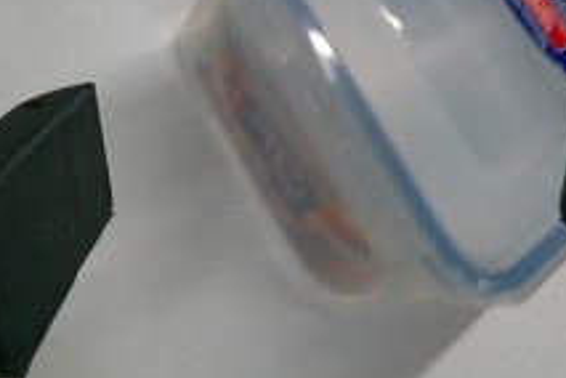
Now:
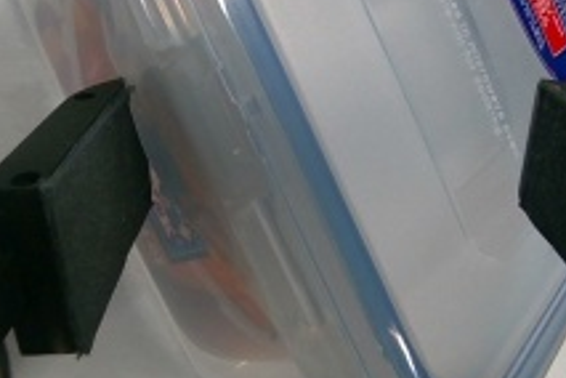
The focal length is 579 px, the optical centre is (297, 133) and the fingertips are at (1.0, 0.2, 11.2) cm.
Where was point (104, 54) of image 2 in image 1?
[242, 86]
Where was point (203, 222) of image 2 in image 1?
[313, 180]
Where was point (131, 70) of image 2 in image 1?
[260, 91]
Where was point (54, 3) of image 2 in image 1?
[208, 60]
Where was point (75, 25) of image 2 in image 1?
[223, 71]
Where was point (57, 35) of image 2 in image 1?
[211, 80]
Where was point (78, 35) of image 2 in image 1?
[225, 77]
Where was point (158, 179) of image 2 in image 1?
[283, 159]
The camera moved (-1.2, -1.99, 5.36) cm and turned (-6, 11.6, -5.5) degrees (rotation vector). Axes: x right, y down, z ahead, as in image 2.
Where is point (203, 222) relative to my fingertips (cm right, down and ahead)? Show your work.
In image 1: (313, 180)
Lens distortion: small
Corrected for the turn = (313, 180) rotated by (6, -11.6, 5.5) degrees = (193, 115)
Disparity in y = 115 - 222 = -107 px
Pixels from centre = 115 - 133 = -18 px
Depth = (focal length * move down - pixels from centre * move ahead) / disparity = (579 * (-1.99) - (-18) * 5.36) / (-107) = (-1152.21 - (-96.48)) / (-107) = -1055.73 / (-107) = 9.9 cm
Right of the camera = (x - centre x) * depth / focal length = (203 - 297) * 9.9 / 579 = -1.6 cm
Down from the camera = (y - centre y) * depth / focal length = (222 - 133) * 9.9 / 579 = 1.5 cm
Offset = (right, down, depth) - fingertips = (-1.6, 1.5, 9.9) - (1.0, 0.2, 11.2) = (-2.6, 1.3, -1.3) cm
If I closed now, would that point be between the fingertips? maybe
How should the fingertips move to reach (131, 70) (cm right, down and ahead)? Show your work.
In image 1: (260, 91)
Lens distortion: small
Corrected for the turn = (260, 91) rotated by (6, -11.6, 5.5) degrees = (145, 17)
Disparity in y = 17 - 70 = -53 px
Pixels from centre = 17 - 133 = -116 px
Depth = (focal length * move down - pixels from centre * move ahead) / disparity = (579 * (-1.99) - (-116) * 5.36) / (-53) = (-1152.21 - (-621.76)) / (-53) = -530.45 / (-53) = 10.0 cm
Right of the camera = (x - centre x) * depth / focal length = (131 - 297) * 10.0 / 579 = -2.9 cm
Down from the camera = (y - centre y) * depth / focal length = (70 - 133) * 10.0 / 579 = -1.1 cm
Offset = (right, down, depth) - fingertips = (-2.9, -1.1, 10.0) - (1.0, 0.2, 11.2) = (-3.9, -1.3, -1.2) cm
If I closed now, would that point be between the fingertips? maybe
